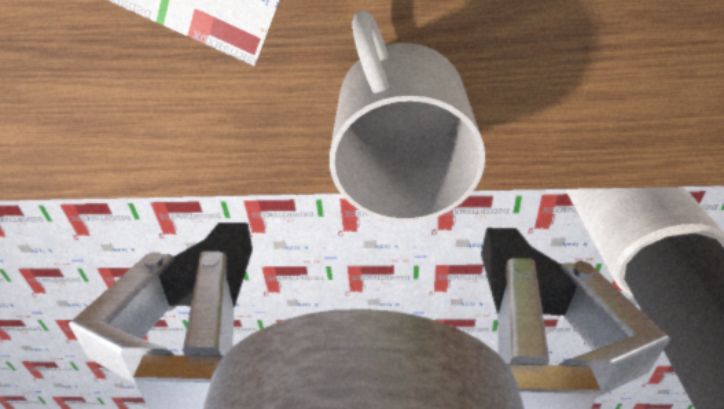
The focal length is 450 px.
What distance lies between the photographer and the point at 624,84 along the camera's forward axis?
29.5 centimetres

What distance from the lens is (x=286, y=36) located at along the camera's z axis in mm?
280

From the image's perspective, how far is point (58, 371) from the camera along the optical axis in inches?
78.85

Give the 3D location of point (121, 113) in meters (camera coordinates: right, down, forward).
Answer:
(-0.178, -0.068, 0.323)

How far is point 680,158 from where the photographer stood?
33.2cm

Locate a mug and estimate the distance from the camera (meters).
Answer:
[403, 137], 0.324 meters

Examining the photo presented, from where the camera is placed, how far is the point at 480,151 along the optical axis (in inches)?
9.64

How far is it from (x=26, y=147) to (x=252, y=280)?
1258 millimetres

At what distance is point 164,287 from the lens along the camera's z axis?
0.118 m

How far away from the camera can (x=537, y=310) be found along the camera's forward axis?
0.105 meters

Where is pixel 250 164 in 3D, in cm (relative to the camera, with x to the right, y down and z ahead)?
(-8.8, -3.3, 34.9)

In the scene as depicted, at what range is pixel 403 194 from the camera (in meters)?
0.297
